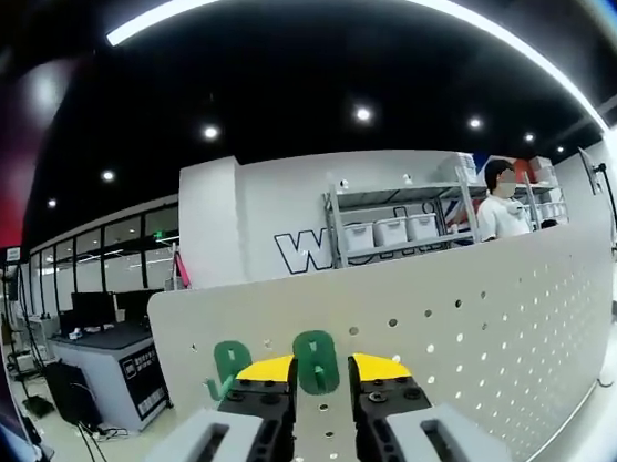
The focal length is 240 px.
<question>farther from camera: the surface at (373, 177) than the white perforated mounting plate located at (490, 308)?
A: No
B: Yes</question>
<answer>B</answer>
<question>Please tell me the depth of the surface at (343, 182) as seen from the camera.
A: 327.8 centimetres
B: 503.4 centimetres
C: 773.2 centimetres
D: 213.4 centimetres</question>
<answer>D</answer>
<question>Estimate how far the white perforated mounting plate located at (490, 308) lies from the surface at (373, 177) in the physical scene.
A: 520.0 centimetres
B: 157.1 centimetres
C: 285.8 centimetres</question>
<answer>C</answer>
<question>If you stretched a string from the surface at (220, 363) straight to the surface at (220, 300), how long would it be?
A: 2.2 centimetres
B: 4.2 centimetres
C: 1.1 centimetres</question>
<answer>B</answer>
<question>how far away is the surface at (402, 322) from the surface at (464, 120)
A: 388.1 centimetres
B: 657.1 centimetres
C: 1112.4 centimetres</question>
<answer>A</answer>
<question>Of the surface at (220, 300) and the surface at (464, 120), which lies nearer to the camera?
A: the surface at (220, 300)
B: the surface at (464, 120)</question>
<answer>A</answer>
